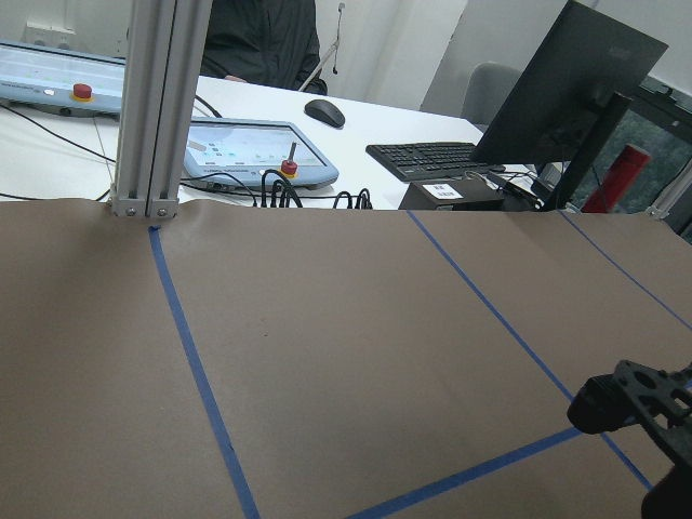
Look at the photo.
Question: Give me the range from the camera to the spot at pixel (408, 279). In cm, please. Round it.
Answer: The depth of the spot at pixel (408, 279) is 65 cm.

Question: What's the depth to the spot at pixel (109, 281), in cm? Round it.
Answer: Seen from the camera, the spot at pixel (109, 281) lies at a depth of 47 cm.

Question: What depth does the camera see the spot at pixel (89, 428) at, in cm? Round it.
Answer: The distance between the lens and the spot at pixel (89, 428) is 36 cm.

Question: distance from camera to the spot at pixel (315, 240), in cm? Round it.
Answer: The distance from the camera to the spot at pixel (315, 240) is 65 cm.

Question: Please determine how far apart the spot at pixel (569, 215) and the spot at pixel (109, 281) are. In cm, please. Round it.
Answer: The spot at pixel (569, 215) and the spot at pixel (109, 281) are 89 cm apart.

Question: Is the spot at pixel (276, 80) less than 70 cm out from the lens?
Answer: no

